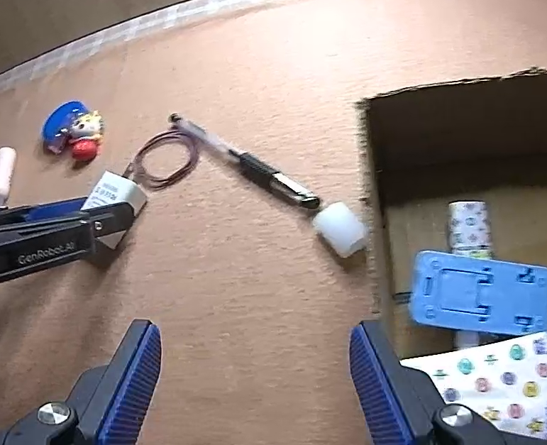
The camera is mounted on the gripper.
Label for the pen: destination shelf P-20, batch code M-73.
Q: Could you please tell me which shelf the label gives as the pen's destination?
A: The label gives shelf P-20 as the pen's destination.
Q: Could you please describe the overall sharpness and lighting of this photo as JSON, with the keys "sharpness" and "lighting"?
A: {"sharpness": "slightly soft", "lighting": "adequate indoor light, with shadow inside the box"}
Q: Which is nearest the camera out of the spot at [500, 382] and the spot at [482, 300]?
A: The spot at [500, 382] is closest.
Q: Estimate the camera's range to pixel [87, 360].
A: It's 0.258 metres away.
Q: Where along the depth axis is pixel [330, 354], counting from the camera?
A: It's roughly 0.224 metres from the lens.
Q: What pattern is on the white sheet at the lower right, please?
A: Small multicoloured circles and stars
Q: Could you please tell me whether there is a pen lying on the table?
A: Yes, there is.
